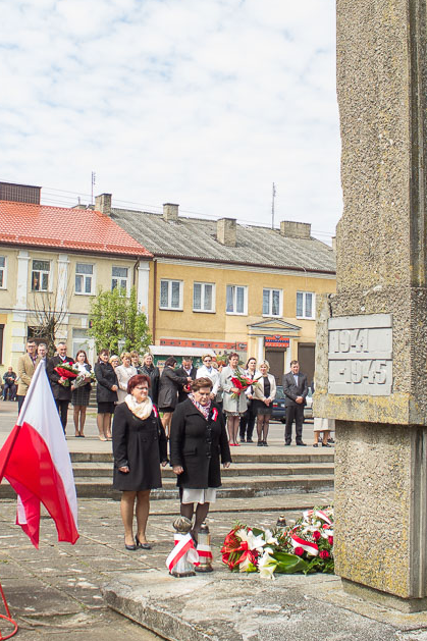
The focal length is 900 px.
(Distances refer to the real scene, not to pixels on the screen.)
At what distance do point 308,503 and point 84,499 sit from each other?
2.99m

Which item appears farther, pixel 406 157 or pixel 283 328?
pixel 283 328

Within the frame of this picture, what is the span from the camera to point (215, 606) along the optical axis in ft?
18.3

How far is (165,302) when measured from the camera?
44.4m

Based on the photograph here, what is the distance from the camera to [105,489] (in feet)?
40.1

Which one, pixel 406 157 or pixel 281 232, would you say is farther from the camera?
pixel 281 232

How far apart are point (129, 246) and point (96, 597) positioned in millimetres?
37610

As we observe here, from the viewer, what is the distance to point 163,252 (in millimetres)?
44279

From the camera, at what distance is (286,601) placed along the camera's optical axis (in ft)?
18.3

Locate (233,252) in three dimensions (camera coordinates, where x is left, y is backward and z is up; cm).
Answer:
(-107, -4738, 360)

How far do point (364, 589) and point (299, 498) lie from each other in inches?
291

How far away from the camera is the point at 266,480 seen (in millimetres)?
13563

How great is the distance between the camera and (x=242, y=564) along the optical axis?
6.76m

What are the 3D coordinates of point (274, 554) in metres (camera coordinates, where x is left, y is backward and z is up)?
(-0.44, -6.70, -1.69)

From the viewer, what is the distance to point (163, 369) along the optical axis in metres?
15.2

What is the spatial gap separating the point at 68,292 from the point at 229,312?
8675mm

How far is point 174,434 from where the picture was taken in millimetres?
8042

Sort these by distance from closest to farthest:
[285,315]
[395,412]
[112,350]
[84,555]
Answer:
[395,412] → [84,555] → [112,350] → [285,315]

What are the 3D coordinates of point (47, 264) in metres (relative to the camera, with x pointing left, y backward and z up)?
(7.72, -41.60, 2.60)

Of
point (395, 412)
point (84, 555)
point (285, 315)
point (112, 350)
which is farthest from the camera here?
point (285, 315)

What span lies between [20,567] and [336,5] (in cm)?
502

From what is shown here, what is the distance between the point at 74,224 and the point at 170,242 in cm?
502

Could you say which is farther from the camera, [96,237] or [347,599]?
[96,237]
